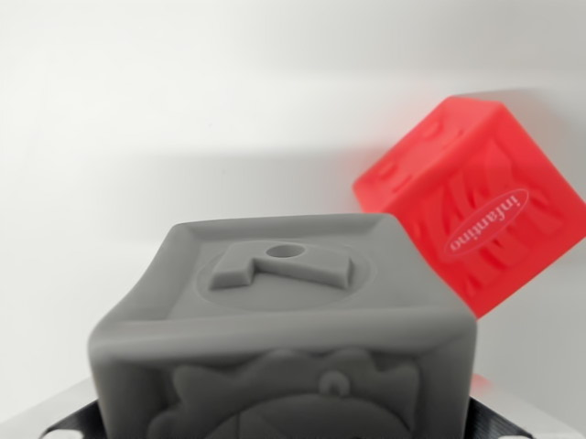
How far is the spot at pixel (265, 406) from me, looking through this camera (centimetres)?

7.5 centimetres

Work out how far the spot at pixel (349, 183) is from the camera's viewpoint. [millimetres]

202 millimetres

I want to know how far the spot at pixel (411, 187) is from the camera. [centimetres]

15.0 centimetres

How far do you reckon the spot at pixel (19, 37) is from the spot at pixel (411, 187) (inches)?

6.4 inches

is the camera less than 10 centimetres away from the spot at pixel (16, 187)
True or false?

False

